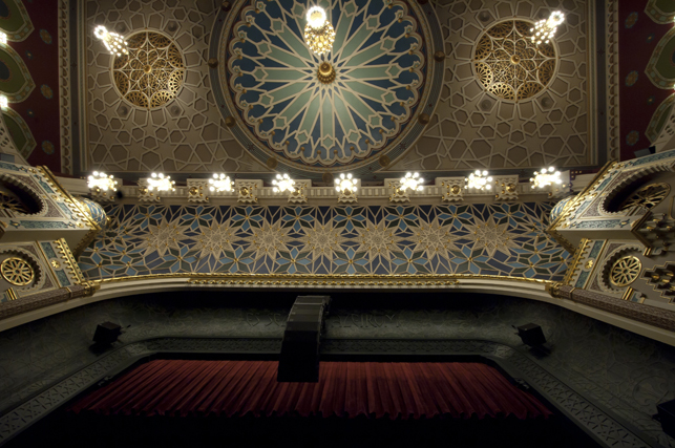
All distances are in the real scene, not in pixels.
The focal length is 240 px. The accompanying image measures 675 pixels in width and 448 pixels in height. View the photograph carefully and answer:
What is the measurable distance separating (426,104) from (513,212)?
13.9 ft

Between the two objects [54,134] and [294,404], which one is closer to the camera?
[294,404]

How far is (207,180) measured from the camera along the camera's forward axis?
7699 mm

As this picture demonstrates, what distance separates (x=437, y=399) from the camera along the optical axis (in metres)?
3.86

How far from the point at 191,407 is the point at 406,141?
27.0ft

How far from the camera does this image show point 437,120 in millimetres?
7688

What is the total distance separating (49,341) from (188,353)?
7.58 ft

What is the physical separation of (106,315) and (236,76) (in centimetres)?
734

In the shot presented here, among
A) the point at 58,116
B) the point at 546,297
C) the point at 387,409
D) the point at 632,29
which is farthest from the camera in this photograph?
the point at 58,116

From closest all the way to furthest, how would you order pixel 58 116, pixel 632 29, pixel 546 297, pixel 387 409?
pixel 387 409
pixel 546 297
pixel 632 29
pixel 58 116

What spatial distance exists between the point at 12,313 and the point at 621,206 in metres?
10.8

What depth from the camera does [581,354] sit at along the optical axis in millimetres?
4082

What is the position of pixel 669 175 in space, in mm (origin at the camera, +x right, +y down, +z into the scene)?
(5657, -823, 4133)

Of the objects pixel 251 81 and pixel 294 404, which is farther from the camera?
pixel 251 81

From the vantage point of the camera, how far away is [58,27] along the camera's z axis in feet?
22.1

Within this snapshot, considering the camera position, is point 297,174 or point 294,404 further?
point 297,174

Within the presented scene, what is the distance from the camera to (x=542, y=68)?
23.4ft

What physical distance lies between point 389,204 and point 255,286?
467 cm

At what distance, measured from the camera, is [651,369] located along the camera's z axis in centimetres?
321

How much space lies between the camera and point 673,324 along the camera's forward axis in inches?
108

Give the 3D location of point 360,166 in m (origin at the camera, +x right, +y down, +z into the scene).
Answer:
(0.77, -1.92, 8.06)

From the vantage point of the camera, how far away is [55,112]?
6.95 m

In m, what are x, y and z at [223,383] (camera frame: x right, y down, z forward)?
(-2.06, 2.88, 4.37)
